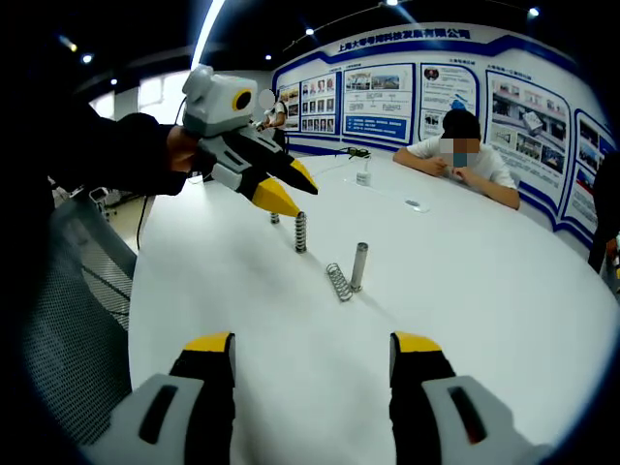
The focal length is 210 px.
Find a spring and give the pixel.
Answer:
(299, 233)

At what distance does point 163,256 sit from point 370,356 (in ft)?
1.029

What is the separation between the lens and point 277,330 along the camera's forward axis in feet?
0.567

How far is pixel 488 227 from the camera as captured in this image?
38.0cm

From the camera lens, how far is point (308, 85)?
9.481 feet

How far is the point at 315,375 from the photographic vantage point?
136 mm

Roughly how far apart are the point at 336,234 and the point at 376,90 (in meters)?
2.575

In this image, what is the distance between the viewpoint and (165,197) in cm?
51.2

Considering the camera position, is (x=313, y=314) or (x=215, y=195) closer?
(x=313, y=314)

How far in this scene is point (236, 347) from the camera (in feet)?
0.504

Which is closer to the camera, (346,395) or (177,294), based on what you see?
(346,395)

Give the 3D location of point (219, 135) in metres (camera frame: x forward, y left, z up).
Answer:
(0.187, 0.102, 0.114)

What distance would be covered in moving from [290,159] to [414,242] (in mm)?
233

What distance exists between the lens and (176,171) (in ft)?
0.709

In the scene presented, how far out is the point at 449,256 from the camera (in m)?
0.276

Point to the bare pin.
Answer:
(359, 266)

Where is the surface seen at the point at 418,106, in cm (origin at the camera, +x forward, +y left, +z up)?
(165.0, -113.0, 143.4)

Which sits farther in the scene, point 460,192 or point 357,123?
point 357,123

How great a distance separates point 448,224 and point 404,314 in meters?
0.298
